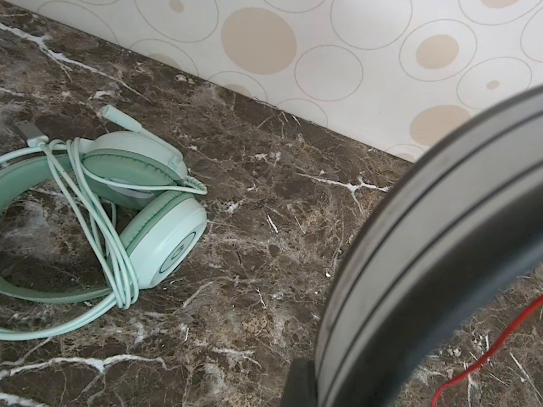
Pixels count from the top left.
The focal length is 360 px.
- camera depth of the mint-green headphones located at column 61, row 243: 42.2cm
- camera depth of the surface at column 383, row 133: 62.3cm
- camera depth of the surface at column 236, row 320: 45.4cm
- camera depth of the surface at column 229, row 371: 43.2cm
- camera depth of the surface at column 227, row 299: 45.9cm
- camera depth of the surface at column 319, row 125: 61.6cm
